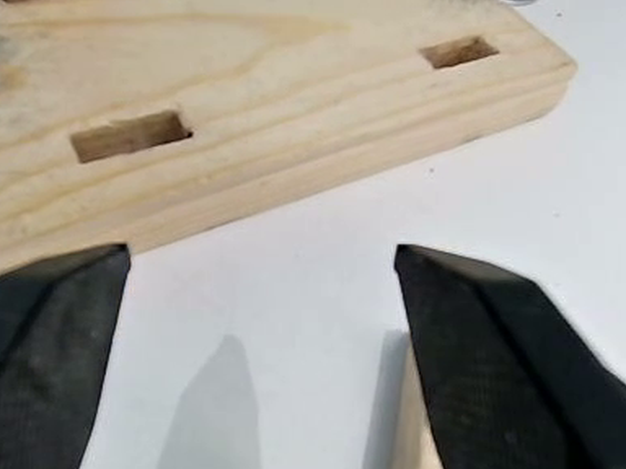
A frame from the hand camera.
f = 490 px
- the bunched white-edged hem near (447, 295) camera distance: Not in this picture
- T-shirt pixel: Can't see any T-shirt
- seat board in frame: Y
